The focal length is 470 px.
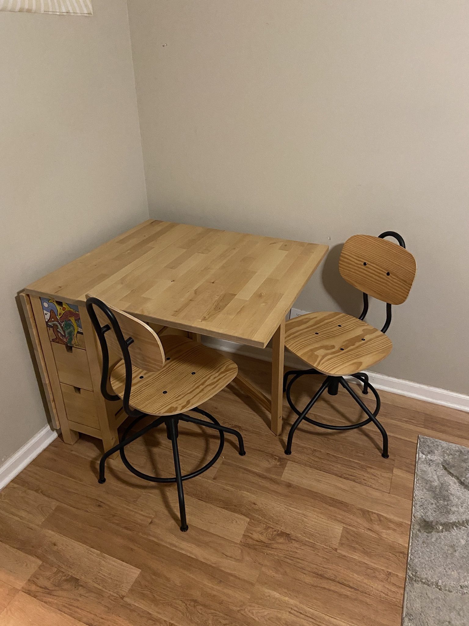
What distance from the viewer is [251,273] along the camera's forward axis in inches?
76.7

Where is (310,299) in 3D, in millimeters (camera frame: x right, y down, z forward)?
(399, -72, 2484)

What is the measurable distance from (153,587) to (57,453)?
79 cm

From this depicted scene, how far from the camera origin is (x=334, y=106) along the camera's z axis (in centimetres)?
201

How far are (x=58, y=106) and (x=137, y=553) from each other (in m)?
1.75

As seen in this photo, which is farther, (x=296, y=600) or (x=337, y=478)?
(x=337, y=478)

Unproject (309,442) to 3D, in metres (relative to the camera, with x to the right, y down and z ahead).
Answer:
(0.34, 0.59, 2.14)

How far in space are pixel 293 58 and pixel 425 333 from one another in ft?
4.51

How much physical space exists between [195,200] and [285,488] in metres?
1.49

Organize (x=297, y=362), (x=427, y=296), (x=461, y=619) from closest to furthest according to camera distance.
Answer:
(x=461, y=619)
(x=427, y=296)
(x=297, y=362)

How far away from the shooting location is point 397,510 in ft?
5.99

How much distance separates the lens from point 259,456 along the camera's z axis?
2.07 meters

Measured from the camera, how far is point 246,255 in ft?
6.92

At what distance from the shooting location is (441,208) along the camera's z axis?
201cm

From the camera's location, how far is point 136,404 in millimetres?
1655

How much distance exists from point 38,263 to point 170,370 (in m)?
0.71

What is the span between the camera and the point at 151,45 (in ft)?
7.29

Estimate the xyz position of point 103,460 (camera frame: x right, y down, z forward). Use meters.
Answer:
(-0.53, 0.60, 1.91)

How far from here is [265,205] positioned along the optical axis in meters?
2.35

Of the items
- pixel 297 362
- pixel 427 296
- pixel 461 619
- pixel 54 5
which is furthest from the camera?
pixel 297 362

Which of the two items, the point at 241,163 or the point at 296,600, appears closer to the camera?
the point at 296,600

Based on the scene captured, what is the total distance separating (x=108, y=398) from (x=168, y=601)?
0.69m

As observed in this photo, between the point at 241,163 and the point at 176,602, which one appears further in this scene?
the point at 241,163
